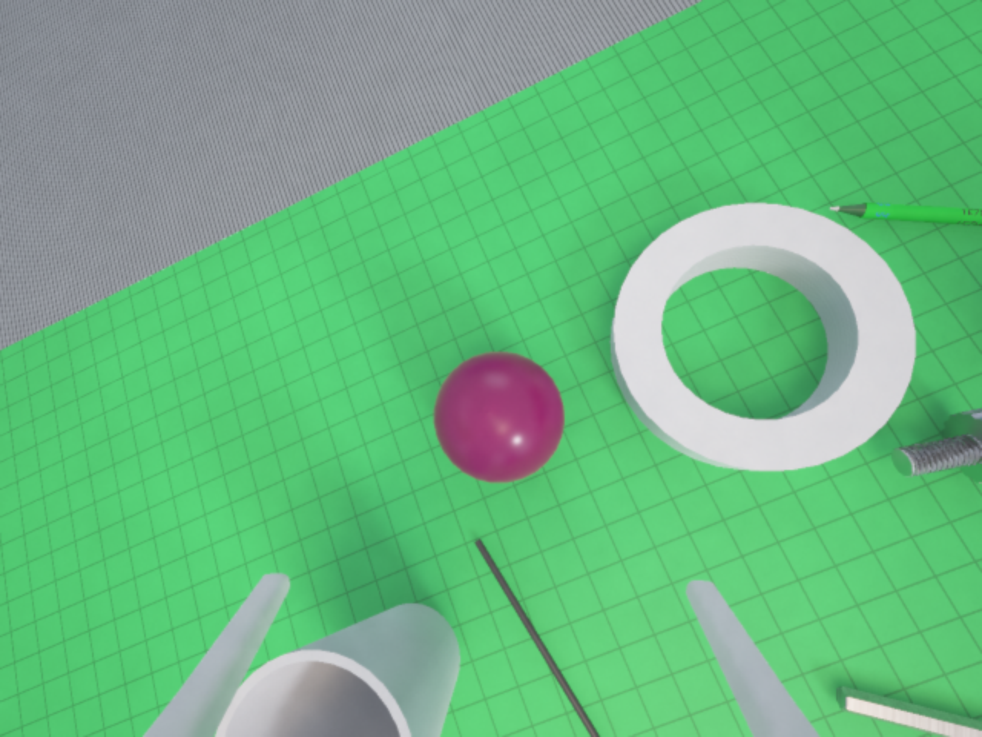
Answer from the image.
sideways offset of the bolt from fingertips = right: 6.9in
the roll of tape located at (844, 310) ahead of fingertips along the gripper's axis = 3.9in
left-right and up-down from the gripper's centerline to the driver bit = right: 6.2in and down: 3.5in
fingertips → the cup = 5.0in
